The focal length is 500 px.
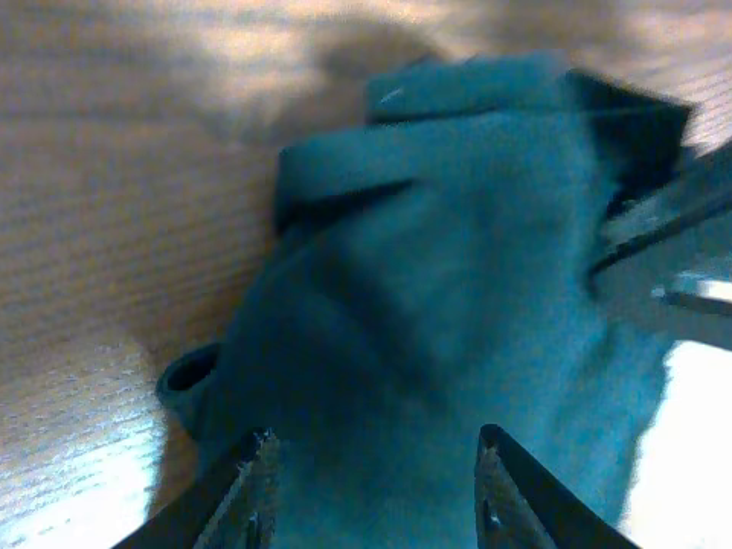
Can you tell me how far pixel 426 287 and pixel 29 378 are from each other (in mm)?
97

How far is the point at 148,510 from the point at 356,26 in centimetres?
15.2

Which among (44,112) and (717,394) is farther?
(717,394)

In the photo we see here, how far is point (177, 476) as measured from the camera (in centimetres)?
13.1

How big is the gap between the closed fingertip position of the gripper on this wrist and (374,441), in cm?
1.4

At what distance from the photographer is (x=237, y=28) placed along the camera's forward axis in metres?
0.141

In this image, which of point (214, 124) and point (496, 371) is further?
point (214, 124)

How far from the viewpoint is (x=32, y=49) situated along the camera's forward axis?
0.394 feet

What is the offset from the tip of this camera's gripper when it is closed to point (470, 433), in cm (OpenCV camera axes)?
(2.5, 0.3, 1.9)

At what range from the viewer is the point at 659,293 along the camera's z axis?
0.117 meters

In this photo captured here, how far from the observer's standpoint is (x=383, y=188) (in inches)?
4.56

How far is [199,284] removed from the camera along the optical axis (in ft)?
0.443

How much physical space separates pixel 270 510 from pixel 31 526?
0.228 ft

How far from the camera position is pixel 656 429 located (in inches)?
8.19

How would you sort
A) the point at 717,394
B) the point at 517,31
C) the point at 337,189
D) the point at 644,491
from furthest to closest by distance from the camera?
the point at 717,394, the point at 644,491, the point at 517,31, the point at 337,189

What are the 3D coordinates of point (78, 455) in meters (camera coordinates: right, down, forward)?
(-0.071, 0.045, 0.122)

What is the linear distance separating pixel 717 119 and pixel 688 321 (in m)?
0.172

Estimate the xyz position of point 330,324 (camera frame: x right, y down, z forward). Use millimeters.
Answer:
(-8, 11, 107)

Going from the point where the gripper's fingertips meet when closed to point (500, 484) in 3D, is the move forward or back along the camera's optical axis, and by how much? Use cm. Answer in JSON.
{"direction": "back", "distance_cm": 2.2}

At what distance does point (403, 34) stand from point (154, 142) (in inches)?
3.44

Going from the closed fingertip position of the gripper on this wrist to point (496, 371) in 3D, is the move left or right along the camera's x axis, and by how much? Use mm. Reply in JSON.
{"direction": "right", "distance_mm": 32}

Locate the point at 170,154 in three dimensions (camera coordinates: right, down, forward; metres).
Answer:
(-0.052, -0.032, 0.133)

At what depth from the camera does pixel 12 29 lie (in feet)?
0.389

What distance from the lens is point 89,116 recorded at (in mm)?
125

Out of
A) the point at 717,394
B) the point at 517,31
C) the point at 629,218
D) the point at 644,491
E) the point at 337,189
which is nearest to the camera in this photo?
the point at 337,189

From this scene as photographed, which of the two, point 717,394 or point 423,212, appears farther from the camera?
point 717,394

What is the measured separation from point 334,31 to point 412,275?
0.088 meters
